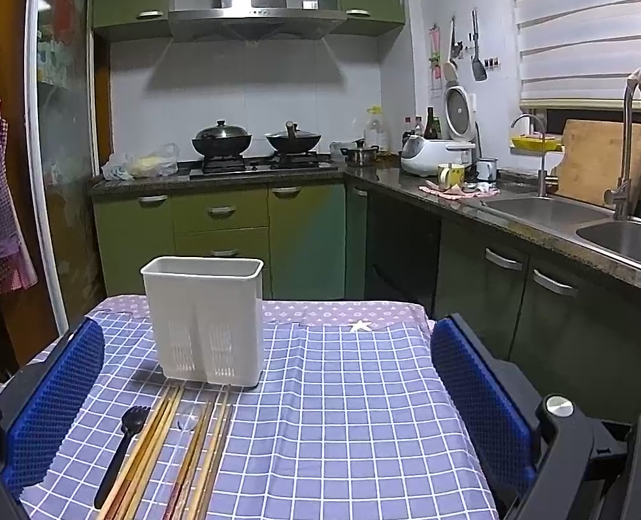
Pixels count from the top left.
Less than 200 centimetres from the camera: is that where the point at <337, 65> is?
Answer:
Nope.
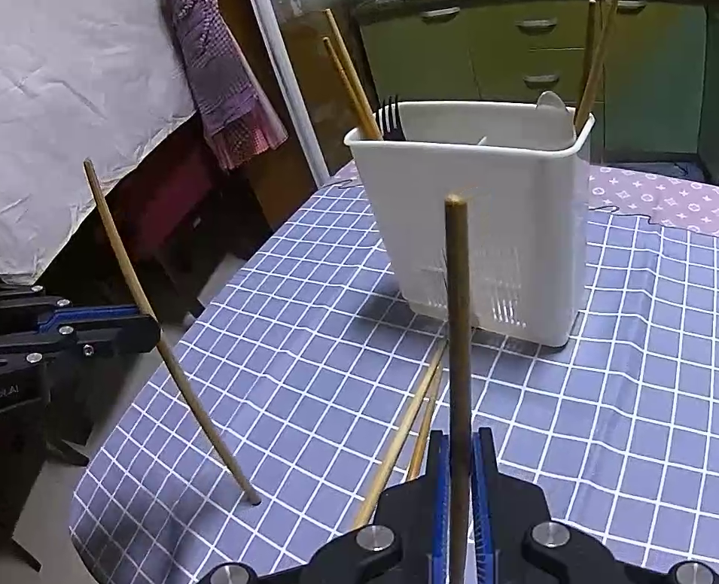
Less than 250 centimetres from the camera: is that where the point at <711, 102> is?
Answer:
Yep.
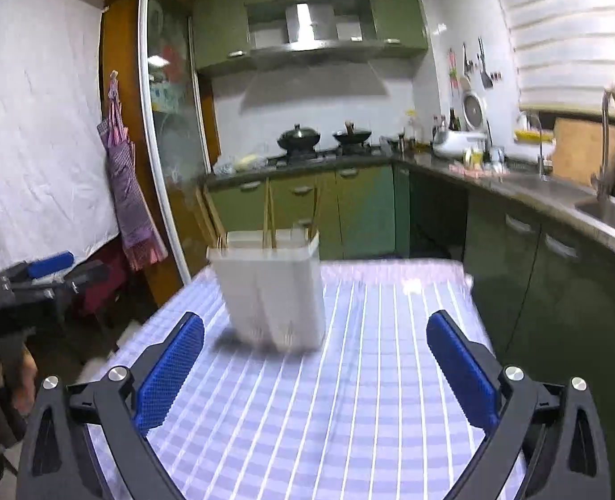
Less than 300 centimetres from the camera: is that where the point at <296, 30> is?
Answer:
Yep.
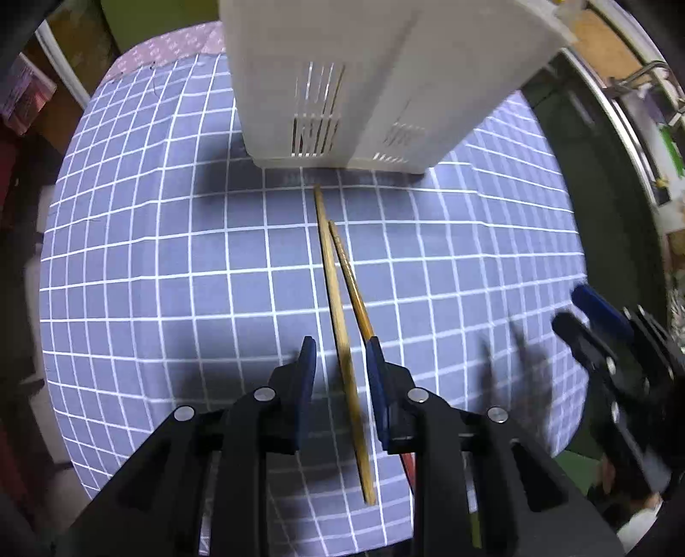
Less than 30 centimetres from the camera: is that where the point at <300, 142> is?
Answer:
Yep.
